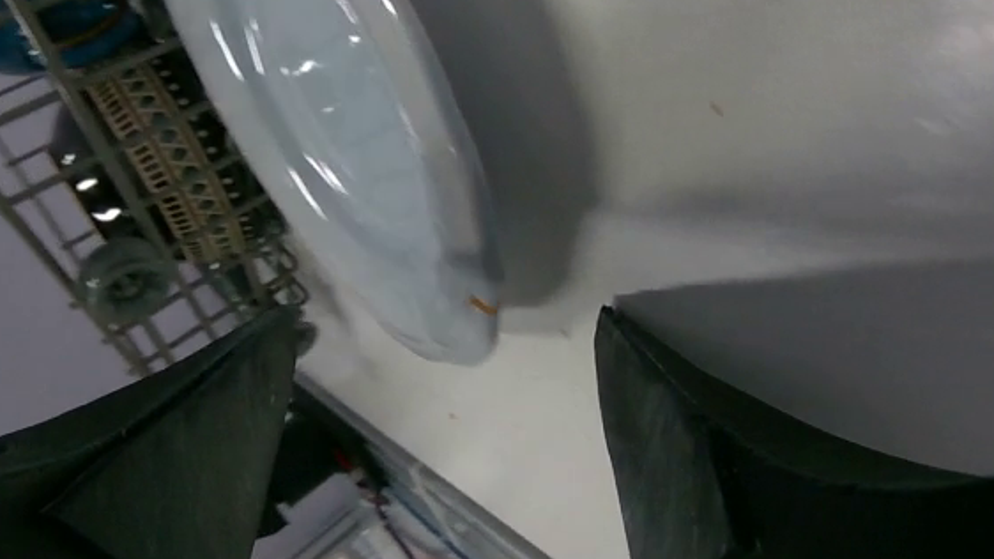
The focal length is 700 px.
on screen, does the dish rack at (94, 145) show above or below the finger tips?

above

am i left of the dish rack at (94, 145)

no

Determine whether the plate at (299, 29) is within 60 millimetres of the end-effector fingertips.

no

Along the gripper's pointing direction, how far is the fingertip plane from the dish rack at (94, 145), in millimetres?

91

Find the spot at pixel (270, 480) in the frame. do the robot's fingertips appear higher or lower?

higher

